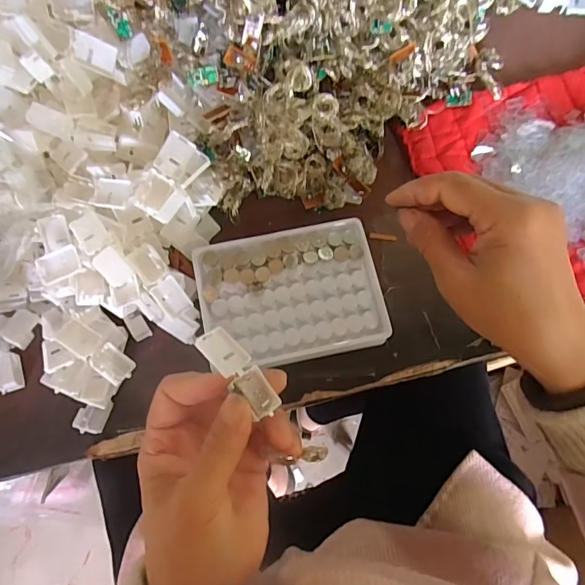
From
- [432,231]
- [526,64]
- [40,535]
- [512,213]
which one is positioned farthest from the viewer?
[40,535]

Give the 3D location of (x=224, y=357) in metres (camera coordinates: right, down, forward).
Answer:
(-0.037, 0.035, 0.246)

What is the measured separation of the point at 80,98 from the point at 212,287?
15.6 cm

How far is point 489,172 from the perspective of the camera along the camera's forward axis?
15.09 inches

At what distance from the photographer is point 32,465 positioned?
1.037 ft

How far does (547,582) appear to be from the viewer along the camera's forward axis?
14.79 inches

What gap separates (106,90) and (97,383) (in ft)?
0.700

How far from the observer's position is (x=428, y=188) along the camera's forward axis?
10.41 inches

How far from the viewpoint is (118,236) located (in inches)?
12.17

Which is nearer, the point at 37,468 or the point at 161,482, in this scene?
the point at 161,482

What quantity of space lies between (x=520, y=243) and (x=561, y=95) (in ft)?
0.873

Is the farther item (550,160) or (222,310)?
(550,160)

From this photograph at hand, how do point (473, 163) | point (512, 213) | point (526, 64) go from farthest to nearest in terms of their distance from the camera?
1. point (526, 64)
2. point (473, 163)
3. point (512, 213)

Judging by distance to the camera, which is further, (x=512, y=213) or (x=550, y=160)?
(x=550, y=160)

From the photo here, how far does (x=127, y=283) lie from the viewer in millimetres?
309

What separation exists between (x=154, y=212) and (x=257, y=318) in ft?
0.332

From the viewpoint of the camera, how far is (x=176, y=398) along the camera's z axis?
25.2cm

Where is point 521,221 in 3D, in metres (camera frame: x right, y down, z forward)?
(0.116, -0.036, 0.228)

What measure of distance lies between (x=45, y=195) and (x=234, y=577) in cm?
28.4

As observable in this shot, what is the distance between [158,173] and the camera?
0.304 meters

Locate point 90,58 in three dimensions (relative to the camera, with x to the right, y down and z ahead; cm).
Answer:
(-13.3, -15.4, 29.7)

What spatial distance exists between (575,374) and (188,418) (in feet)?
0.708

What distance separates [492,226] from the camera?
0.777 ft
